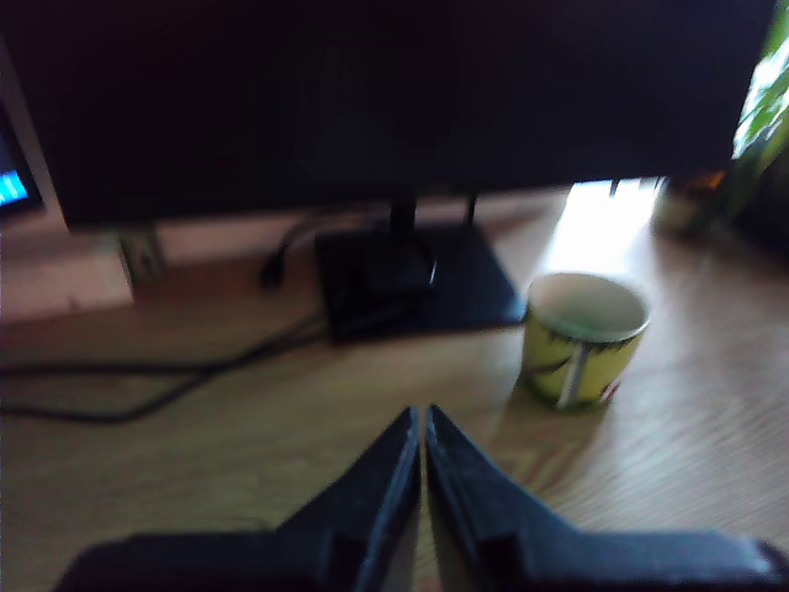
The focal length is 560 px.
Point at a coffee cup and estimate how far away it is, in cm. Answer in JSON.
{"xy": [583, 342], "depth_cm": 36.5}
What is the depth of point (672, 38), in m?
0.412
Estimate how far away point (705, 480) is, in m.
0.364
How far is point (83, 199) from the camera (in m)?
0.402
